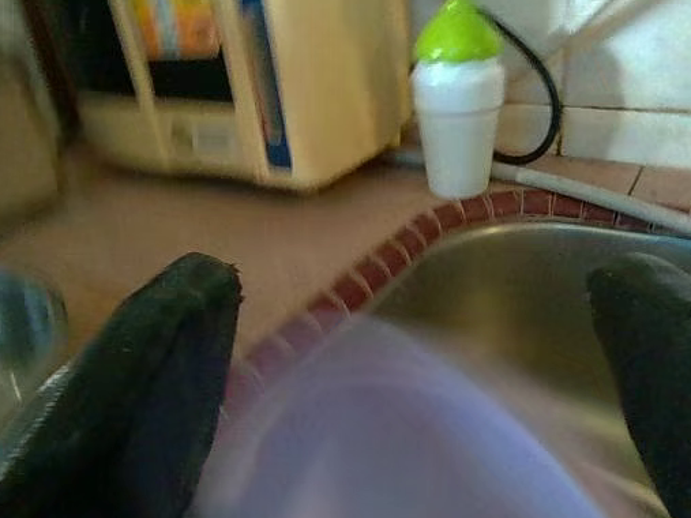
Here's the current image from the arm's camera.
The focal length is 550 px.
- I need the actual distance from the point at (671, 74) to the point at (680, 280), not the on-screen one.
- 30.2 centimetres
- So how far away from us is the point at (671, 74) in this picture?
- 31.9 centimetres
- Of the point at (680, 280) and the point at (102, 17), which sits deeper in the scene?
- the point at (102, 17)
